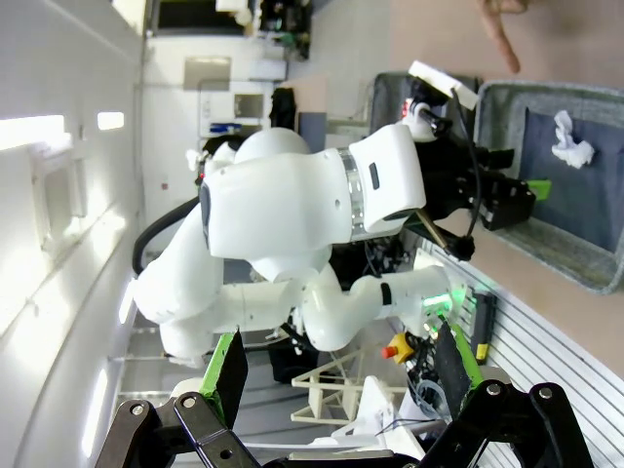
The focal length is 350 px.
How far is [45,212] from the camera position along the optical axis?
2.10 metres

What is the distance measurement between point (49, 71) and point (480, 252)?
2967 millimetres

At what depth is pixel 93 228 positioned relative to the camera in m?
3.15

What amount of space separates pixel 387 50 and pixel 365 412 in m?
2.57

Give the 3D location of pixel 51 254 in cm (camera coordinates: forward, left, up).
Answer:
(217.3, 191.9, -8.8)

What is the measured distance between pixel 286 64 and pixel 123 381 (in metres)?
5.45

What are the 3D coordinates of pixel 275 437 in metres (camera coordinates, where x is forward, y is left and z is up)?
(3.003, 0.326, -1.805)

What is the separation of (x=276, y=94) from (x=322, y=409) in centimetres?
238.1

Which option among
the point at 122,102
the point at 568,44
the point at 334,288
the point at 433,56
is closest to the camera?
the point at 568,44

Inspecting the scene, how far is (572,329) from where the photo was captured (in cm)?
40.1

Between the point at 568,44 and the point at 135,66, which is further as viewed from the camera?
the point at 135,66

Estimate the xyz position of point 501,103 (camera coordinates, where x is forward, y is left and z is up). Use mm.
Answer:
(472, -295, 215)

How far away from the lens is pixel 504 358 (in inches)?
27.58

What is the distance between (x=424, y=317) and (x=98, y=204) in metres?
3.63

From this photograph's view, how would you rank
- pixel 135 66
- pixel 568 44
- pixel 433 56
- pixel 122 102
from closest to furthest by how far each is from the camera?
1. pixel 568 44
2. pixel 433 56
3. pixel 122 102
4. pixel 135 66

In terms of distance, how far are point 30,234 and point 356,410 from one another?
101.92 inches

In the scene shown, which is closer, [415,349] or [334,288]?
[334,288]

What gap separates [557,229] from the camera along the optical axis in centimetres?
42.5

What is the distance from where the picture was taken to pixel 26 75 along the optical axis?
1652mm

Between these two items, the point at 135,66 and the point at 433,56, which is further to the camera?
the point at 135,66

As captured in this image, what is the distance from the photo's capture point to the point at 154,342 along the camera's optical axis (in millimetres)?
3939

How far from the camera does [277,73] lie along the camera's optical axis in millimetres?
5749

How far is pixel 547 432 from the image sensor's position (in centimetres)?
7.2
